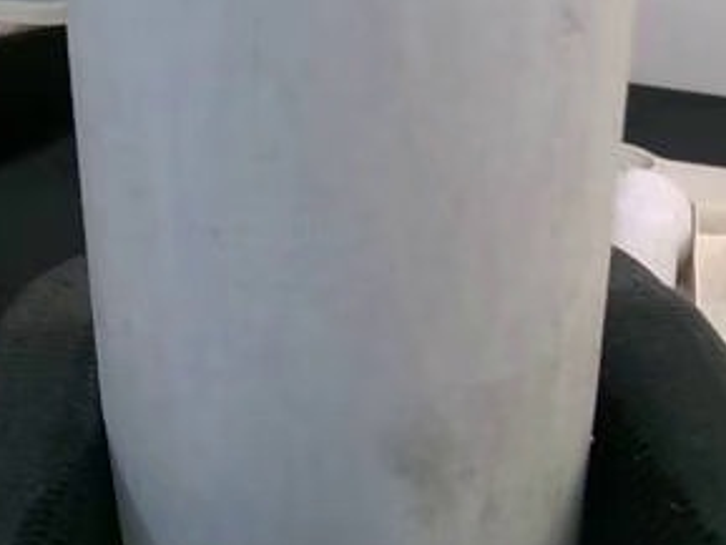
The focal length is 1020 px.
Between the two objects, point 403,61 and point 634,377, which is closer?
point 403,61

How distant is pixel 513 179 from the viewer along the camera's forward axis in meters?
0.055

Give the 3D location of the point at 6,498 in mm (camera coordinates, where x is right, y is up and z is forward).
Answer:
(-21, -13, 58)

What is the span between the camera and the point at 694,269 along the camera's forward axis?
0.419 metres

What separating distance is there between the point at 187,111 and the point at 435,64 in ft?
0.043

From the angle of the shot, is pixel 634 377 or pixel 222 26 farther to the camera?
pixel 634 377

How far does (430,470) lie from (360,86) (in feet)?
0.072

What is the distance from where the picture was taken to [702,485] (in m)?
0.064

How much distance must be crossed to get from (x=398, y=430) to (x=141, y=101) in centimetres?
2.3

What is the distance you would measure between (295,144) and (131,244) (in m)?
0.012

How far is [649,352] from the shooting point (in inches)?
2.91

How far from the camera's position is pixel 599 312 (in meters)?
0.065

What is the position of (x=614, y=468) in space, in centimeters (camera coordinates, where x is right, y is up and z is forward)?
(1.6, -1.2, 7.0)

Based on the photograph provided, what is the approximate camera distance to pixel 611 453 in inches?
2.76

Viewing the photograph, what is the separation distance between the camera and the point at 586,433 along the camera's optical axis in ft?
0.221

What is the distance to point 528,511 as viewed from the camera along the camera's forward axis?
0.211ft

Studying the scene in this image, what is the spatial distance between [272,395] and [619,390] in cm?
2.6

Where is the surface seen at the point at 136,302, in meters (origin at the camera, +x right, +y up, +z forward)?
(-0.013, -0.002, 0.058)

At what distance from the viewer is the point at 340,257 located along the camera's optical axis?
54 mm

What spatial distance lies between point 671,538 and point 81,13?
46 mm
